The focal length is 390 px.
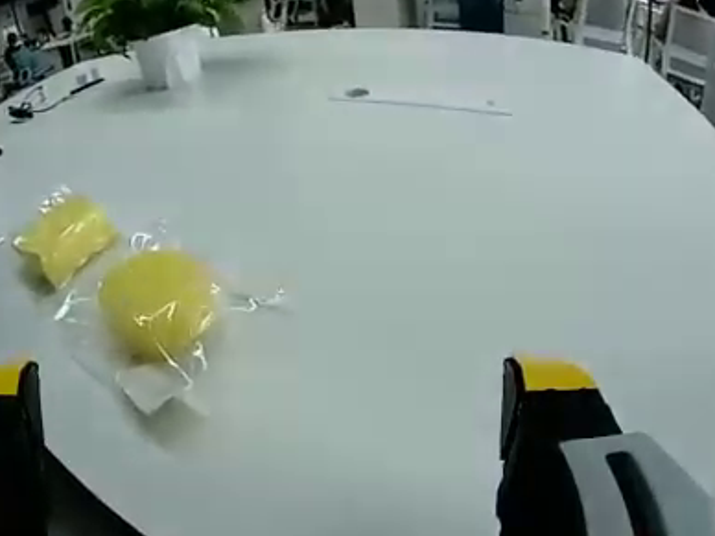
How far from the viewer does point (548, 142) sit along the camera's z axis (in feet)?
1.411

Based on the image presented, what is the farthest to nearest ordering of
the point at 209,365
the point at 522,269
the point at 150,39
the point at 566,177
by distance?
the point at 150,39 > the point at 566,177 > the point at 522,269 > the point at 209,365

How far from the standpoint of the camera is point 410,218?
0.341 m

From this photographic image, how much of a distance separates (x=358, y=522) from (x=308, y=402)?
0.264 ft

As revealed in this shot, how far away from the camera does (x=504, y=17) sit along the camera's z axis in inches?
88.69

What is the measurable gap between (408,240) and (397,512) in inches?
8.31

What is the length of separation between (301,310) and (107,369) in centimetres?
14.7

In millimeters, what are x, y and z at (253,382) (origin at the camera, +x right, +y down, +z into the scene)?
(-62, 74, 231)

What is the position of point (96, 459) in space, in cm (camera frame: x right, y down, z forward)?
(-14.8, 12.9, 18.0)

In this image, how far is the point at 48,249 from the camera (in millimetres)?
267

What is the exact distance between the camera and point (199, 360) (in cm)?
23.6

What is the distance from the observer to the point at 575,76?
624 mm

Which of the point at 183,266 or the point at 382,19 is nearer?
the point at 183,266

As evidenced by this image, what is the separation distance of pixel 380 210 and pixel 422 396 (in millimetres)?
183

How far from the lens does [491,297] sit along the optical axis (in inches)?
10.73

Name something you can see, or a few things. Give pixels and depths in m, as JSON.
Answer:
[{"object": "flat square block", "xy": [63, 236], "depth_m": 0.278}, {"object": "rounder block", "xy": [159, 301], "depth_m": 0.224}]

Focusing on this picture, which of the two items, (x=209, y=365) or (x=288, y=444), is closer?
(x=288, y=444)

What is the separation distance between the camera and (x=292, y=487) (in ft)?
0.602
